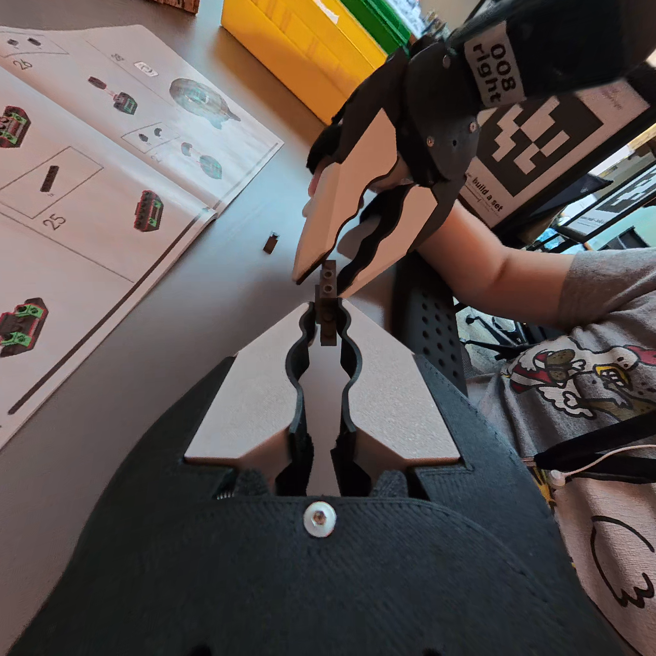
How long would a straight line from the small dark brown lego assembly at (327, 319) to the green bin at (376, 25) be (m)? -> I get 0.782 metres.
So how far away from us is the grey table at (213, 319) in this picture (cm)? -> It's about 18.2 centimetres away.
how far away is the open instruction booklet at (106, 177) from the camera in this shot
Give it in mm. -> I'd estimate 175 millimetres.
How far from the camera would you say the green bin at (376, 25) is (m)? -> The green bin at (376, 25) sits about 0.579 metres away.
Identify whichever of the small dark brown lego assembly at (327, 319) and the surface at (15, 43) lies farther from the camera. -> The farther one is the surface at (15, 43).
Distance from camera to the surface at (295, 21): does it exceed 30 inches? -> No.
